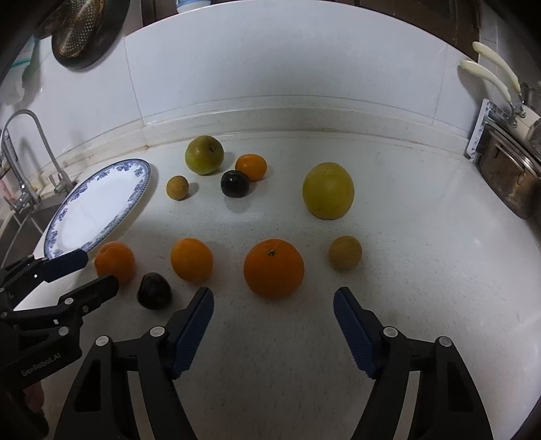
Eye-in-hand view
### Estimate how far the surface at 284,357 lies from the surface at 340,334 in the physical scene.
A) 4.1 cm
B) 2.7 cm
A

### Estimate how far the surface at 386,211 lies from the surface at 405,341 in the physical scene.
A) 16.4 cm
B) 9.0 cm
A

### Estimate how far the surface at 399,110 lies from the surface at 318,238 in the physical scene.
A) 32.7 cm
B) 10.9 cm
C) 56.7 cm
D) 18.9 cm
A

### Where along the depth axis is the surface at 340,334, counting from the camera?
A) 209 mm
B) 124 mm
B

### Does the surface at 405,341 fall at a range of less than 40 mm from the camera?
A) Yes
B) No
B

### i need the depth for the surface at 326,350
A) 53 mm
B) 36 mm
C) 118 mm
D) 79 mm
C

